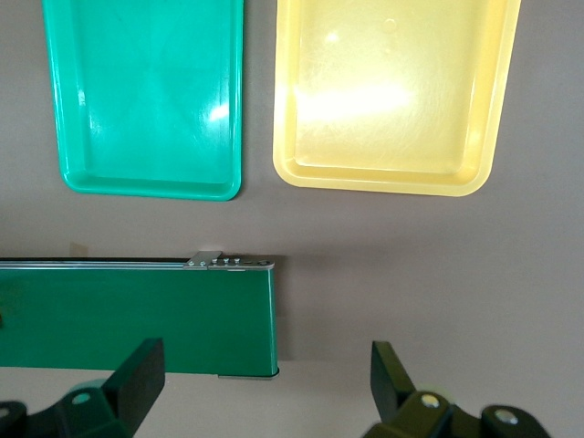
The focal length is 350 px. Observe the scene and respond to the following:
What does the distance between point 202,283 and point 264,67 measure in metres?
0.285

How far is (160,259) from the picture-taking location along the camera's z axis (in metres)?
0.520

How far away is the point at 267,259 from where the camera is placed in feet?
1.652

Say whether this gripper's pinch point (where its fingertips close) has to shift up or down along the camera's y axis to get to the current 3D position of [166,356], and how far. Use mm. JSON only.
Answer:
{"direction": "down", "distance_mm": 123}

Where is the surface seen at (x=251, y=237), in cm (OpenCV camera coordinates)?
(-6.1, 2.4, 49.9)

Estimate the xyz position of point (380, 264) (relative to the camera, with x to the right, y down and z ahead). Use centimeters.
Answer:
(11.8, 6.0, 48.9)

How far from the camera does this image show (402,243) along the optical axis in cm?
47.9

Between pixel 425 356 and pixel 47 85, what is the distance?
0.655m

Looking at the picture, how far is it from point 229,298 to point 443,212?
30.1cm

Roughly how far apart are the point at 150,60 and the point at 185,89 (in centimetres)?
5.9

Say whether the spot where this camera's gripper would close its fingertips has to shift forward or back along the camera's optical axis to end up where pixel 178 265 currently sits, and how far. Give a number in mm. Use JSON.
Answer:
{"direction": "forward", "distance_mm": 288}

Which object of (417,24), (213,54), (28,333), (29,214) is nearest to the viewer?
(417,24)

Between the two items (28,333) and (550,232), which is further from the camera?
(28,333)

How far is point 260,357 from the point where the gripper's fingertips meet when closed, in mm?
324

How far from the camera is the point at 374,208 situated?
1.549 ft

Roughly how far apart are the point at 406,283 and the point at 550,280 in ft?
0.623

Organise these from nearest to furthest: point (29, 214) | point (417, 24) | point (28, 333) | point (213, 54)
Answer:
point (417, 24) → point (213, 54) → point (28, 333) → point (29, 214)

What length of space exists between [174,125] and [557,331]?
1.956 ft

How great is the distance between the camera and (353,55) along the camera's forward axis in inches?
17.01

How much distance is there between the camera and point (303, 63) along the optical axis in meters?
0.440

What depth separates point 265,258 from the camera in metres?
0.503

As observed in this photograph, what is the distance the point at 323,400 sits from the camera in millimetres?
545

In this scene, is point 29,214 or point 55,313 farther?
point 29,214

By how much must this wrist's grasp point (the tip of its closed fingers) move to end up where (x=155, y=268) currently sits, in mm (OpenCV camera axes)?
(-166, 2, 285)

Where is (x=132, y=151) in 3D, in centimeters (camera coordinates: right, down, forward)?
(-22.4, -9.6, 48.7)

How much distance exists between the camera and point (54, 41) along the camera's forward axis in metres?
0.445

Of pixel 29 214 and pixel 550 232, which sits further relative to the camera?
pixel 29 214
